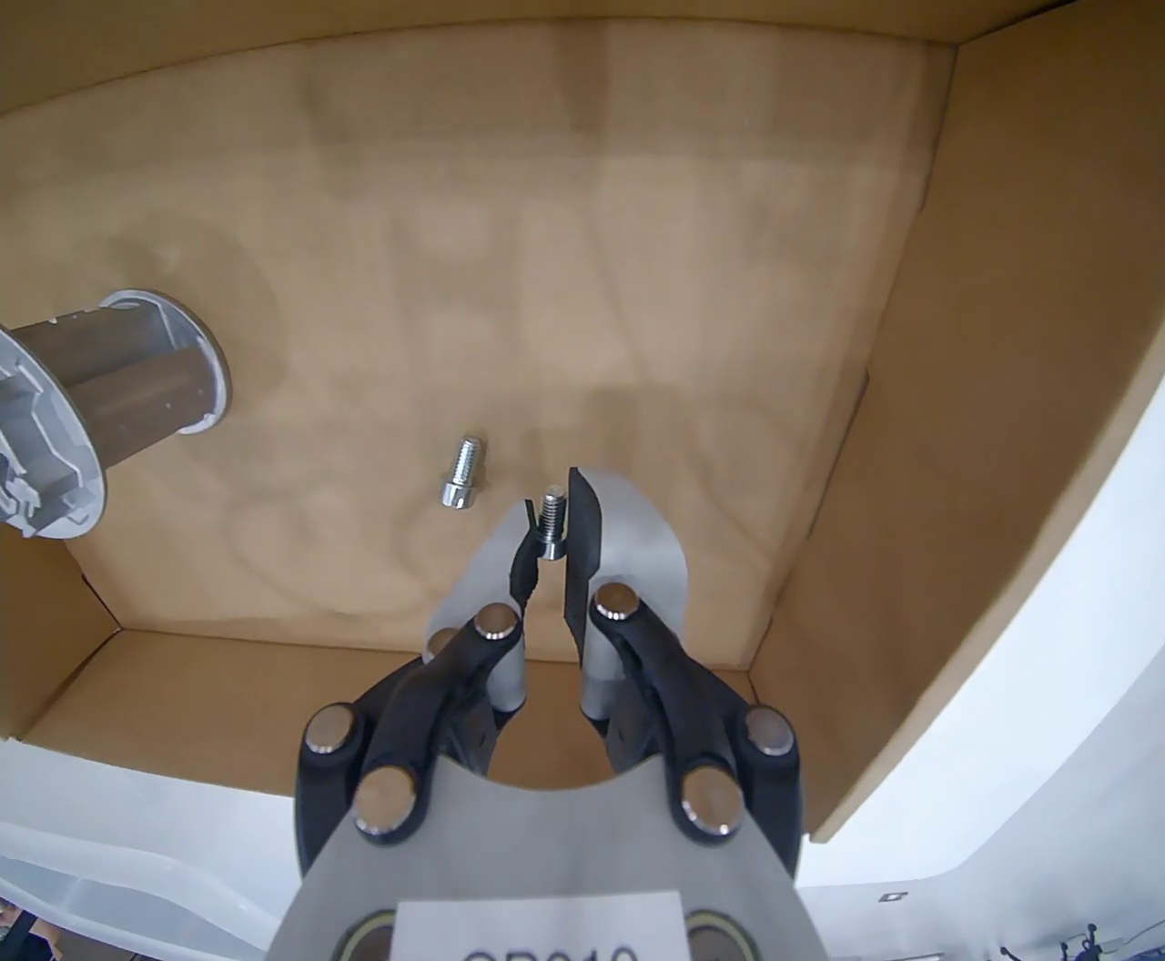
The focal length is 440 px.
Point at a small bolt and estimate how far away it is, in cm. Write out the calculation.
Location: (552, 509)
Opposite edges: (550, 561), (553, 486)
Size in the image = √((553 - 550)² + (561 - 486)²) = 75 px
Real size ≈ 2.1 cm
Depth = focal length × real size / size in the image = 440 × 2.1 / 75 = 12.3 cm
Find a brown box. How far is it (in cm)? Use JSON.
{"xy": [638, 272], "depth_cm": 11.9}
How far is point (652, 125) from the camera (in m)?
0.101
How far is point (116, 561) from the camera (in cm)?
18.5
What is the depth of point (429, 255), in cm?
11.9
